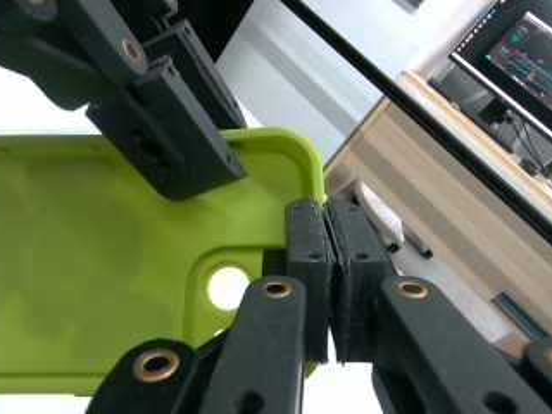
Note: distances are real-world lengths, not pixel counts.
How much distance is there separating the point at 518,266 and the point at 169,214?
1500 mm

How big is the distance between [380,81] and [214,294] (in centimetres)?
111.8

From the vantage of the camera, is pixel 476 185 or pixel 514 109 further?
pixel 514 109

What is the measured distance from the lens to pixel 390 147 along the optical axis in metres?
1.46

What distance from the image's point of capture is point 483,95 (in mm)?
1887

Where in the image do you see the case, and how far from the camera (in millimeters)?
(52,259), 114 millimeters

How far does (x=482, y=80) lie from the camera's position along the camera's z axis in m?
1.58

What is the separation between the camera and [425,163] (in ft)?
4.59

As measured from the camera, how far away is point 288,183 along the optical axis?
114 millimetres

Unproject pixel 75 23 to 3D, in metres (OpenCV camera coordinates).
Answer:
(-0.036, -0.033, 0.069)

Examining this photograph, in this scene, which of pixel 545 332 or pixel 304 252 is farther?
pixel 545 332

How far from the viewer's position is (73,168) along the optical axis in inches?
4.91

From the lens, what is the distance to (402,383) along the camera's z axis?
6.5 centimetres

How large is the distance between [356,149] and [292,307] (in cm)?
153.7

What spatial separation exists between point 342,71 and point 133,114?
4.867ft

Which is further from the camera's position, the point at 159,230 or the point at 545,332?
the point at 545,332

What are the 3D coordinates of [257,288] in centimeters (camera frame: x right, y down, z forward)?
(-0.3, 1.5, 6.9)

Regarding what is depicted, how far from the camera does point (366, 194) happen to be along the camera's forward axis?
2032mm
